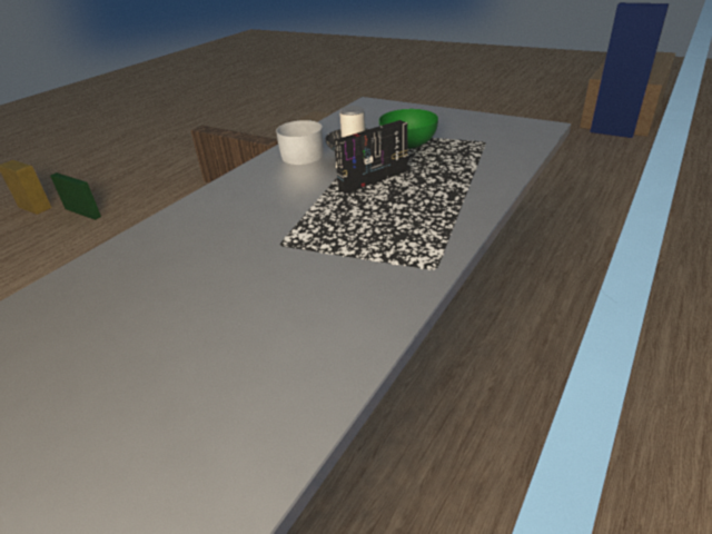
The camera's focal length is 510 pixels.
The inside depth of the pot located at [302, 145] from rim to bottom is 6.4 cm.
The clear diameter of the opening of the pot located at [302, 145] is 10.4 cm.
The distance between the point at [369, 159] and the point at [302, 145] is 19.9 cm.
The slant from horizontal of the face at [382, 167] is 90 degrees.
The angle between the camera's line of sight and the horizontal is 35 degrees.
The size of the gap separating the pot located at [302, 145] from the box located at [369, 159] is 15.9 cm.
